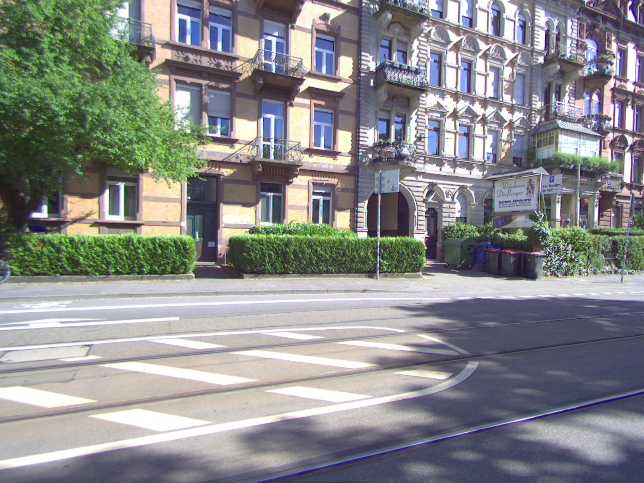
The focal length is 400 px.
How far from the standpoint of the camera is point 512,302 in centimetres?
905

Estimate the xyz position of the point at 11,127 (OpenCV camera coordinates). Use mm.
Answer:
(-8064, -2846, 10690)

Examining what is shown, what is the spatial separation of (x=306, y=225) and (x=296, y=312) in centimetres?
1011

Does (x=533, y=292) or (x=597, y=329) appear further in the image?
(x=533, y=292)

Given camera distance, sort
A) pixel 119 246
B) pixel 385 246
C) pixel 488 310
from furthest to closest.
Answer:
pixel 385 246, pixel 119 246, pixel 488 310

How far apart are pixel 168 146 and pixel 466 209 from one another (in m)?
17.3

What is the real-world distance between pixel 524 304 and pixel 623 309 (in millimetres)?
2127

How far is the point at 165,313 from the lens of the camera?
7388mm

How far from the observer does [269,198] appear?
61.7ft

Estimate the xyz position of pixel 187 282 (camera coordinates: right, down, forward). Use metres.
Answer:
(-3.77, 1.10, 11.35)

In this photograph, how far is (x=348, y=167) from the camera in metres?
20.1

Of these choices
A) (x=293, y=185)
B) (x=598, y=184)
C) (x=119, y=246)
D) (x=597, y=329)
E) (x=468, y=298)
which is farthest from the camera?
(x=598, y=184)

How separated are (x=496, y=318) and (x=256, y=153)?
533 inches

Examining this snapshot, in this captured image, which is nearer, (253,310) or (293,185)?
(253,310)

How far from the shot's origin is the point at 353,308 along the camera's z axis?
8.12 m

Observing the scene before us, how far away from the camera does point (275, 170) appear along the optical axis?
18663 mm

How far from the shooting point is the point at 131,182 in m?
16.6

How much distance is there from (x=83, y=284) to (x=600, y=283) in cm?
1664

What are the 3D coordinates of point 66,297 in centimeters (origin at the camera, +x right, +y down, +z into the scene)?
(-575, 121, 920)

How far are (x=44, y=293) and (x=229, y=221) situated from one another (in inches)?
362

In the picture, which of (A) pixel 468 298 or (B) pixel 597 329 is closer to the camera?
(B) pixel 597 329

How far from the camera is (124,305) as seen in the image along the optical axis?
8.35 metres

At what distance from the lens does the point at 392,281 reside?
12.9 m
